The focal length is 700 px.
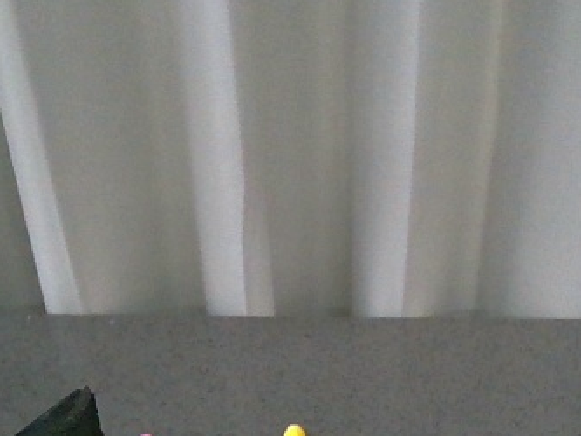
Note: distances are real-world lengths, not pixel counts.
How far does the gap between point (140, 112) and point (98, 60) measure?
0.059 m

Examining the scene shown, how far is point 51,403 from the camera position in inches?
21.44

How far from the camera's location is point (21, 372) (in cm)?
58.0

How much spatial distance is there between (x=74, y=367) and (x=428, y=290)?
1.054ft

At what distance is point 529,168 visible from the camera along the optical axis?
0.593m

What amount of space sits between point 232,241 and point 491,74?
26.0 centimetres

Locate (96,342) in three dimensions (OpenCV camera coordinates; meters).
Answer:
(-0.170, 0.110, 0.614)

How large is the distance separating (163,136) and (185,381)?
216 millimetres

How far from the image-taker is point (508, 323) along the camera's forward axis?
2.041 feet

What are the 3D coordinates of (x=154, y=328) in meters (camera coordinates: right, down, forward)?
(-0.123, 0.101, 0.630)

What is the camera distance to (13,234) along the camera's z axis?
2.287ft

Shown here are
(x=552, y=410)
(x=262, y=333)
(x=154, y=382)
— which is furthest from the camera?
(x=262, y=333)

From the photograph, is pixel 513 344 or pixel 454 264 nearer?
pixel 513 344

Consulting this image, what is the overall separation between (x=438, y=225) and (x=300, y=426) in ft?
0.719

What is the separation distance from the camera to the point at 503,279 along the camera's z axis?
64.7 centimetres

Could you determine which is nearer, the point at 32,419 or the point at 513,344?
the point at 32,419

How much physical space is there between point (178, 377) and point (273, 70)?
260 millimetres

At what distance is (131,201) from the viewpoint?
648mm

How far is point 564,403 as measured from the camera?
52.1 centimetres

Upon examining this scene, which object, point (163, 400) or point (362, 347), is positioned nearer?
point (163, 400)

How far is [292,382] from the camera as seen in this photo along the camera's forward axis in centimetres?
55.6

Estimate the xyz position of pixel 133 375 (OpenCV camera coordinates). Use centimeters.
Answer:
(-12.9, 13.1, 57.2)

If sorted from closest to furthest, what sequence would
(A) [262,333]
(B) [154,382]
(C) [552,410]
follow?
(C) [552,410], (B) [154,382], (A) [262,333]
